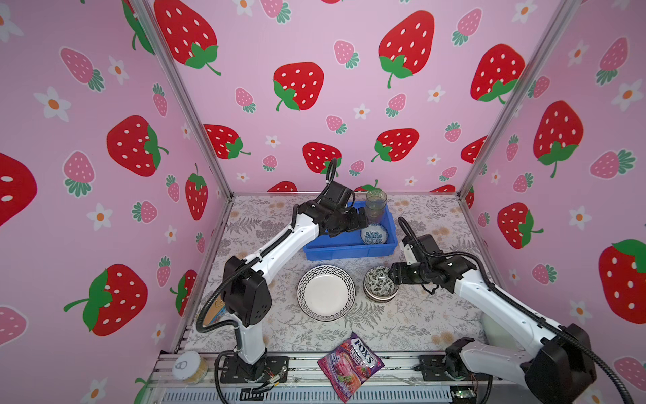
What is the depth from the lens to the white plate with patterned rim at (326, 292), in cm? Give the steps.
Actual size ≈ 20.6 cm
Opposite edges: (305, 272), (346, 313)
Apparent size = √((346 − 305)² + (313 − 272)²) = 58 px
Focal length ≈ 250 px
Distance from the camera = focal length × actual size / apparent size = 250 × 20.6 / 58 = 88.8 cm
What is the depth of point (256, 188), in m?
1.254
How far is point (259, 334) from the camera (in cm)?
60.2
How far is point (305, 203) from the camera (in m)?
0.617
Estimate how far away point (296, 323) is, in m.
0.850
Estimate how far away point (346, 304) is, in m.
0.860
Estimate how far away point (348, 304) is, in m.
0.858
